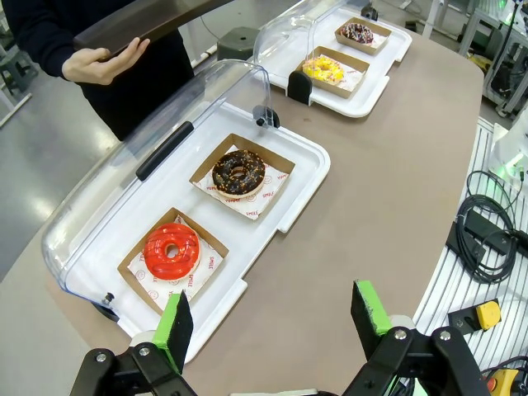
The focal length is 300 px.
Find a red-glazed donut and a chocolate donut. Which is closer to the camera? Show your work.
Red-glazed donut: at (167, 268), depth ≈ 43.7 cm
Chocolate donut: at (239, 172), depth ≈ 51.8 cm
Compare the depths: 43.7 < 51.8
Closer: red-glazed donut
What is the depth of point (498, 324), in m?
0.509
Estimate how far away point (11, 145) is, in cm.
194.1
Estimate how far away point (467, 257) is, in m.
0.578
